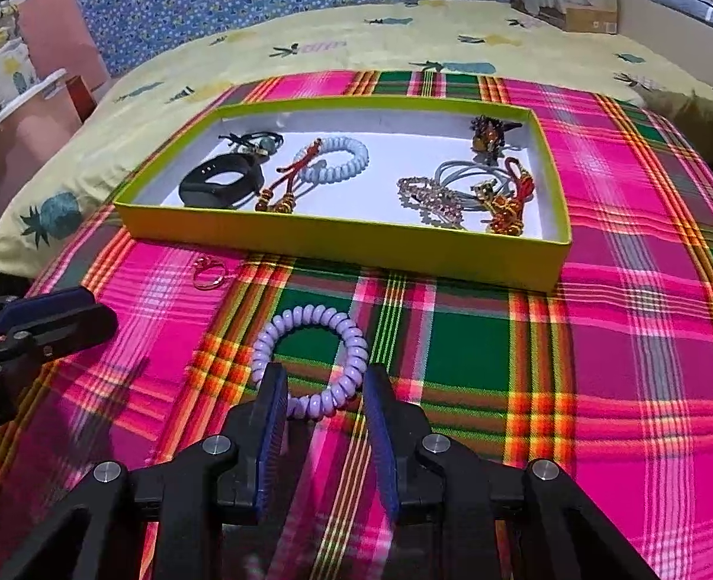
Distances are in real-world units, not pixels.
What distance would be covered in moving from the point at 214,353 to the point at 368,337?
2.94 inches

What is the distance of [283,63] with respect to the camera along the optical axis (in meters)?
0.71

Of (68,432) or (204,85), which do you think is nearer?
(68,432)

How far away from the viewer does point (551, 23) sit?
3.078 ft

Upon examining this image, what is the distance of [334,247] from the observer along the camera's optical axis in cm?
18.1

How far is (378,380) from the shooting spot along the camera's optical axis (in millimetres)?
113

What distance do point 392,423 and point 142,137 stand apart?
66.9 cm

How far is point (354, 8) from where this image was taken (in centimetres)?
107.2

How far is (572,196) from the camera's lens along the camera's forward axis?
210 millimetres

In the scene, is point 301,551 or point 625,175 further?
point 625,175

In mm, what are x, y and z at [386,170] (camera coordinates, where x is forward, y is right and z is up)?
(243, 22, 82)

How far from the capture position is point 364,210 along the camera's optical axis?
21.7cm

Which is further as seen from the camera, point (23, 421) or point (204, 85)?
point (204, 85)

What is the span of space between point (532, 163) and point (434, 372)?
173mm

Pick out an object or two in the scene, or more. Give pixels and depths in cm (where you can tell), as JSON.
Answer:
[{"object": "lilac coil bracelet", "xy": [310, 354]}, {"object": "bed", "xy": [266, 40], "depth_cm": 92.1}, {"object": "pale coil", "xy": [333, 155], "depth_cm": 26.2}, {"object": "black band", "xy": [220, 179]}, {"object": "plaid cloth", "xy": [620, 390], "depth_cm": 13.0}, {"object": "yellow-green tray", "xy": [349, 242], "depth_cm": 17.5}]

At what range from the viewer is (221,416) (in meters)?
0.14

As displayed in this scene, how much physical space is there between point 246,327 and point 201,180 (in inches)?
5.93

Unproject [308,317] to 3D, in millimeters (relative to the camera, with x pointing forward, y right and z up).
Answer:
(168, -22, -13)
